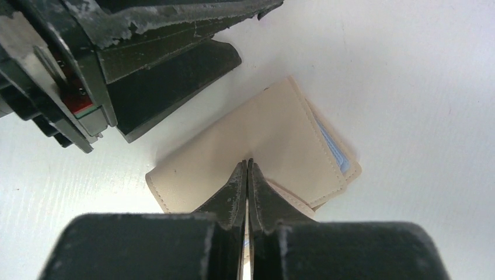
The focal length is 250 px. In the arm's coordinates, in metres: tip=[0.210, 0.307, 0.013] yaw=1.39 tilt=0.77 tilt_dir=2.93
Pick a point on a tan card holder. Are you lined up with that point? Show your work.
Tan card holder: pixel (274, 137)
Going straight down, the gripper lands at: (246, 164)
Error right in the image ≈ 0.016 m
Error up in the image ≈ 0.018 m
Image right, in the arm's axes = (cos(yaw), sin(yaw)) = (cos(1.39), sin(1.39)) = (0.180, 0.984)
Image up, in the arm's axes = (-sin(yaw), cos(yaw)) = (-0.984, 0.180)
Move = error right · image right + error up · image up = 0.016 · (0.180, 0.984) + 0.018 · (-0.984, 0.180) = (-0.015, 0.019) m
Target = tip + move = (0.210, 0.307) + (-0.015, 0.019) = (0.195, 0.326) m
Distance to move = √((-0.015)² + 0.019²) = 0.024 m
Lined up (within 0.02 m)? 0.024 ≥ 0.02, so no
